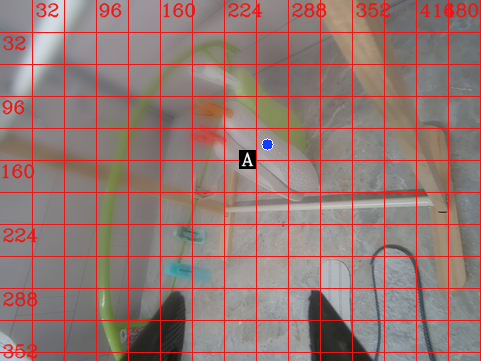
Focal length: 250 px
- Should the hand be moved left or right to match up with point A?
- Right.
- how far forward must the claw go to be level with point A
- Around 309 millimeters.
